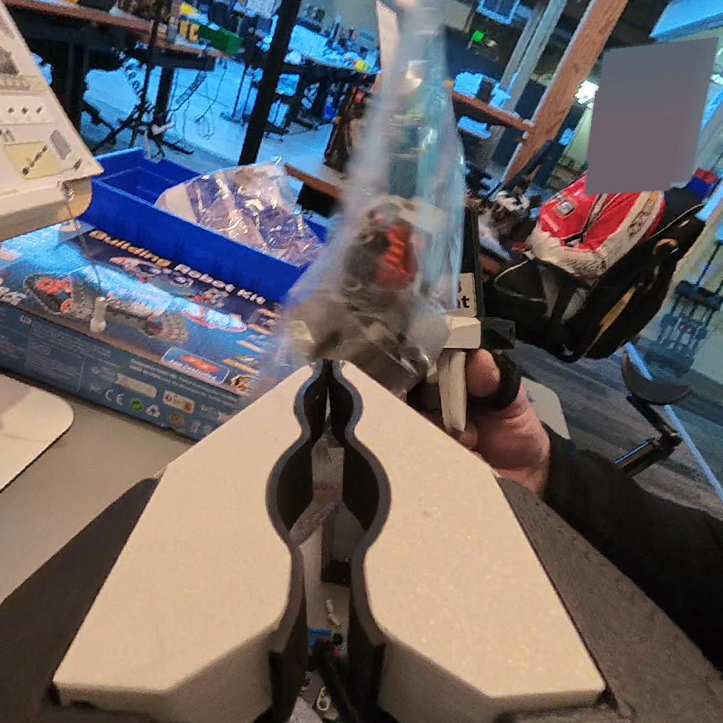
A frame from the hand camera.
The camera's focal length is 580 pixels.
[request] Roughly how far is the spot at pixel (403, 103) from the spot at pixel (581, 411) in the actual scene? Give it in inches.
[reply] About 119.9 inches
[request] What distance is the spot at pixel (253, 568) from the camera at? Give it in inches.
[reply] About 3.0 inches
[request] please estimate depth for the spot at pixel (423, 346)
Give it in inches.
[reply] About 6.7 inches
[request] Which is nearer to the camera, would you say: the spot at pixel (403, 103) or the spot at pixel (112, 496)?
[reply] The spot at pixel (403, 103)
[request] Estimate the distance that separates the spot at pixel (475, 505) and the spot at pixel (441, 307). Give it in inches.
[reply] About 4.0 inches
